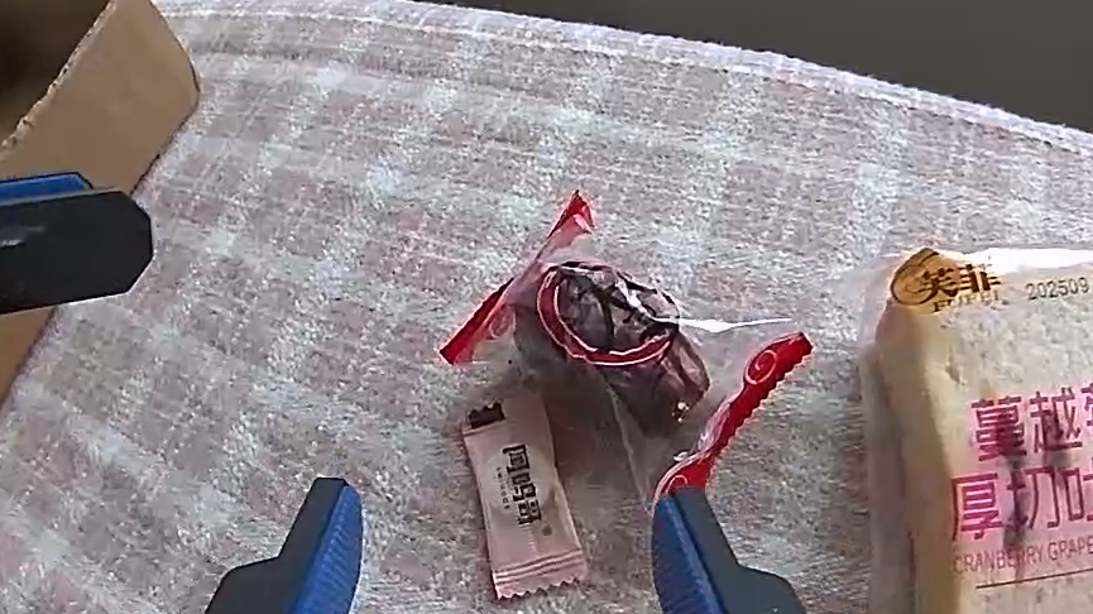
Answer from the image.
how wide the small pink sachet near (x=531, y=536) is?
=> roughly 2.0 centimeters
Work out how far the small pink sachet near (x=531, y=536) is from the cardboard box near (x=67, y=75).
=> roughly 20.6 centimeters
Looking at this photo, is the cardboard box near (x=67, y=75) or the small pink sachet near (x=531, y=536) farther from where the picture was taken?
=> the cardboard box
